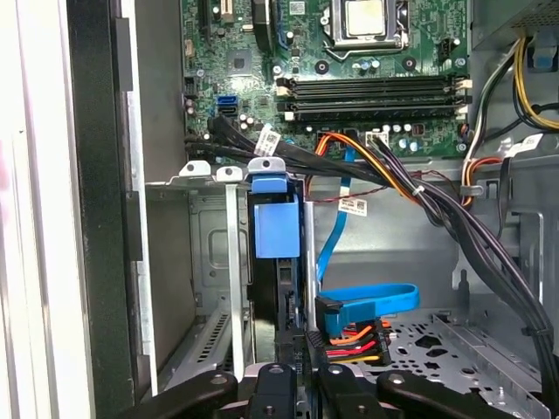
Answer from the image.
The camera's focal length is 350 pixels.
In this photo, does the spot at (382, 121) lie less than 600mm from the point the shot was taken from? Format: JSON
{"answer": true}
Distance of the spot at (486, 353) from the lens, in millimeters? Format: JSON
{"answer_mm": 248}
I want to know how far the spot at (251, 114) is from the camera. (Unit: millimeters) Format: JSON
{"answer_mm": 302}
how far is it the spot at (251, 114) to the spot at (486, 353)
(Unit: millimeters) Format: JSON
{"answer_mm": 262}
